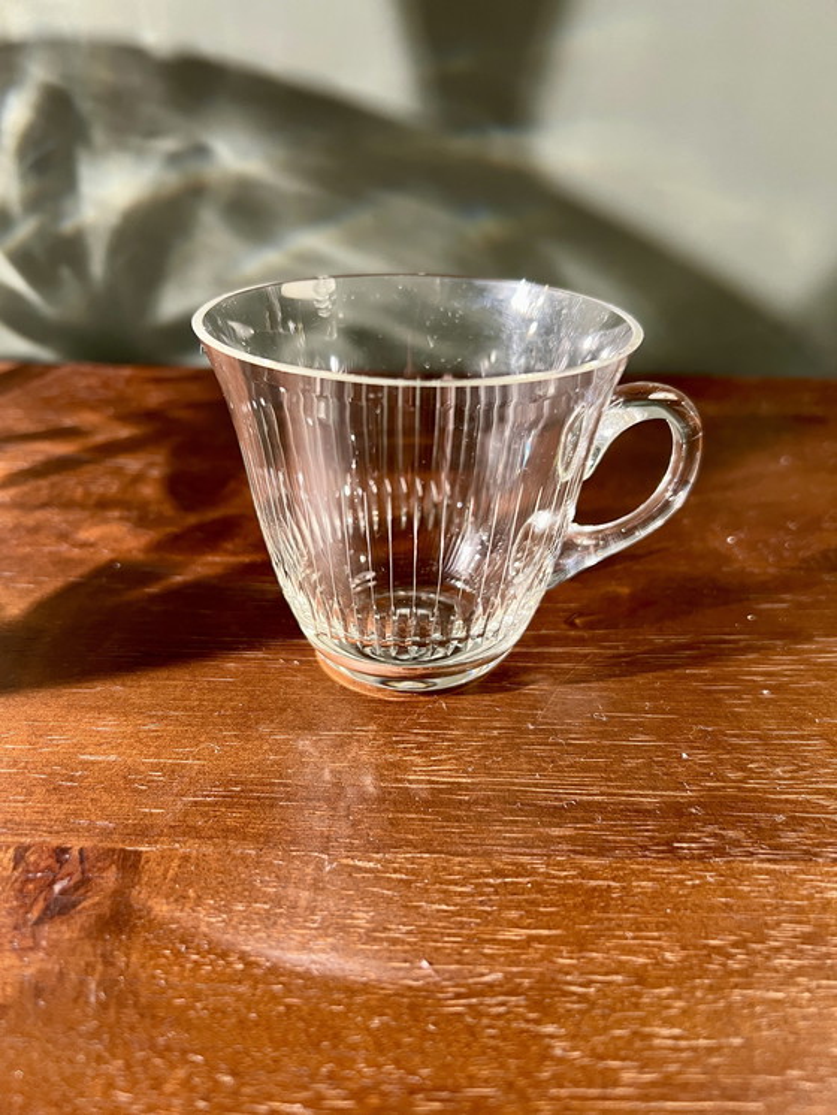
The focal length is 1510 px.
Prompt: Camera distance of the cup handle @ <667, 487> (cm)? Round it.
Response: It's 31 centimeters away.

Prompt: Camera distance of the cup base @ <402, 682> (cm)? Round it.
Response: It's 30 centimeters away.

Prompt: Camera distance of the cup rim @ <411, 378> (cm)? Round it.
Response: It's 30 centimeters away.

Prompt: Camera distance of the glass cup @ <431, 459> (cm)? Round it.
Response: It's 28 centimeters away.

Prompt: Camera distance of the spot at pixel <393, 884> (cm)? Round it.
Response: It's 26 centimeters away.

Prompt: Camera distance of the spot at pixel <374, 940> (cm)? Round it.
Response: It's 25 centimeters away.

